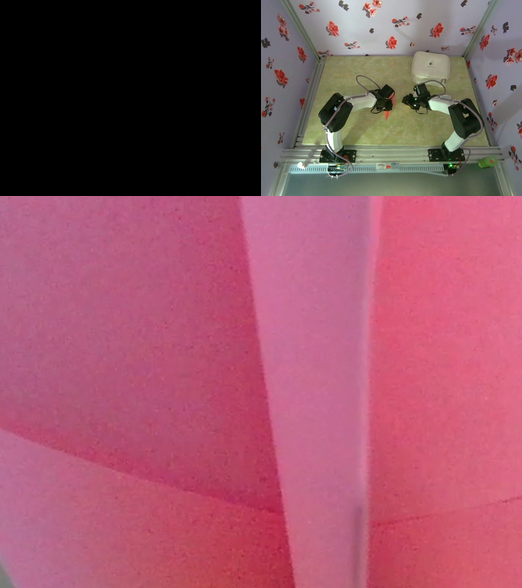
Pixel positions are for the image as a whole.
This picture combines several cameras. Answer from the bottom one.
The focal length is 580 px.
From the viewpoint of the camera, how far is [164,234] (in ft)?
0.27

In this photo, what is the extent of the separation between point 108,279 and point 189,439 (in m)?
0.02

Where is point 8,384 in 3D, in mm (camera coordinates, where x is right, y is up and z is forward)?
(-34, 1, 81)

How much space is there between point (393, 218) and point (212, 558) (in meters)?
0.06

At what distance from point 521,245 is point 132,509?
70 millimetres

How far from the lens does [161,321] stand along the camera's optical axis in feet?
0.27

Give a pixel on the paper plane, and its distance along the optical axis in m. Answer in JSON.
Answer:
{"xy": [144, 420], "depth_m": 0.083}

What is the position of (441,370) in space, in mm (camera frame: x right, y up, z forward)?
(28, 3, 86)

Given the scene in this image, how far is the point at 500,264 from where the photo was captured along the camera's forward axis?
86 millimetres

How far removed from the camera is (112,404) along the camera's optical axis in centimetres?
8.3

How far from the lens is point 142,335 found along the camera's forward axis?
8.3cm

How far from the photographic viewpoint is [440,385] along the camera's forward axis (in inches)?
3.40

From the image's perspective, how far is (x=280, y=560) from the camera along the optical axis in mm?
85

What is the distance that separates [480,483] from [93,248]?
0.07 metres

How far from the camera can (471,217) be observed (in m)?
0.09
